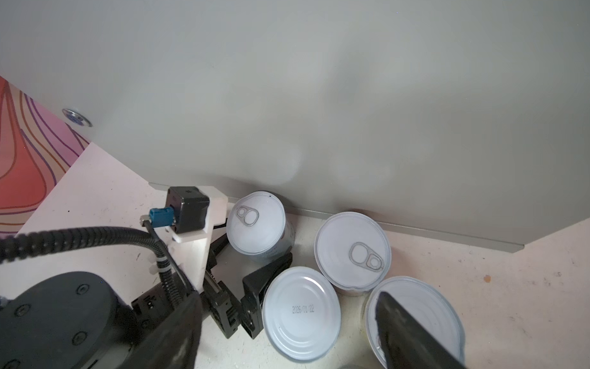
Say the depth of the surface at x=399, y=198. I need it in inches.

The distance from the camera to the surface at x=399, y=198 is 8.6in.

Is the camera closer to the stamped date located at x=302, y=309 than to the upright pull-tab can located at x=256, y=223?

yep

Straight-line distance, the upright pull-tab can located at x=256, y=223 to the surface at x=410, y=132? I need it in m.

In the real scene, the upright pull-tab can located at x=256, y=223 and the surface at x=410, y=132 are separated by 0.184m, point to point.

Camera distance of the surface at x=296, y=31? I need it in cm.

The depth of the surface at x=296, y=31 is 10.8cm.

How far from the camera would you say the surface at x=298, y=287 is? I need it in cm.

In camera coordinates, the surface at x=298, y=287 has a depth of 21.6cm.

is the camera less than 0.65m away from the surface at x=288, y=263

yep

